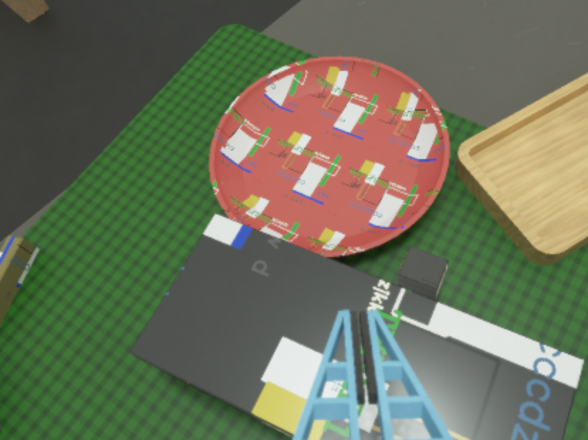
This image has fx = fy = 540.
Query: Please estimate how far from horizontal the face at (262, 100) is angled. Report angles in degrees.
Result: 42
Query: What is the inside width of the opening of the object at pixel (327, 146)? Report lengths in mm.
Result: 148
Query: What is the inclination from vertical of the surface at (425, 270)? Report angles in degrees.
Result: 90
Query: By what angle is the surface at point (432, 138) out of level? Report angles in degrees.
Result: 44
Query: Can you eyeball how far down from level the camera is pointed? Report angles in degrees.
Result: 61
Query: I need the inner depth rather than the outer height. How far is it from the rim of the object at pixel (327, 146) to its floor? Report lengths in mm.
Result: 15
